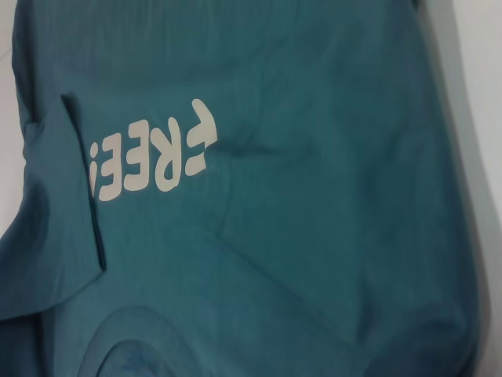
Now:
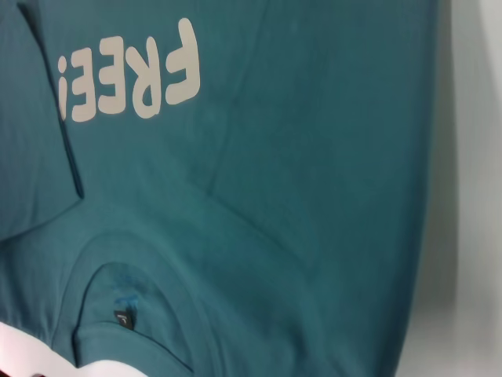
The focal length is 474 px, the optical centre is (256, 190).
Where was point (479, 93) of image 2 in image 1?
out of view
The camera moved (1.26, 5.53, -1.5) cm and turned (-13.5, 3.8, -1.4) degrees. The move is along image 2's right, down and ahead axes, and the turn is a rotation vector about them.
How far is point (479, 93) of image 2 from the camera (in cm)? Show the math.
Same point in image 1: out of view, so can't triangulate
Estimated depth: about 19.2 cm
